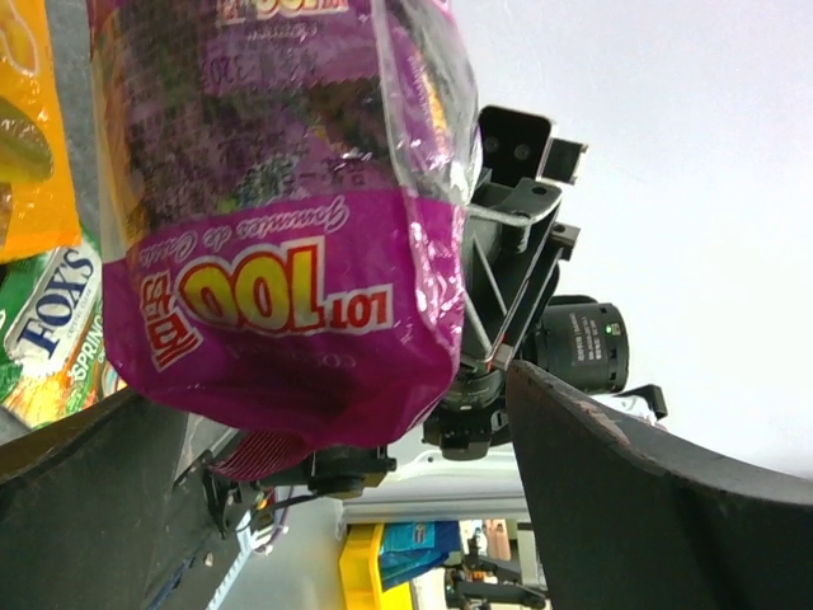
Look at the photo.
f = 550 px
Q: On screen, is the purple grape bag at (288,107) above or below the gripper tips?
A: above
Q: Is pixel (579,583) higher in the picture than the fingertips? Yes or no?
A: no
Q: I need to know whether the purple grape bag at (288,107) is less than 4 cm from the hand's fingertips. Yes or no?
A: no
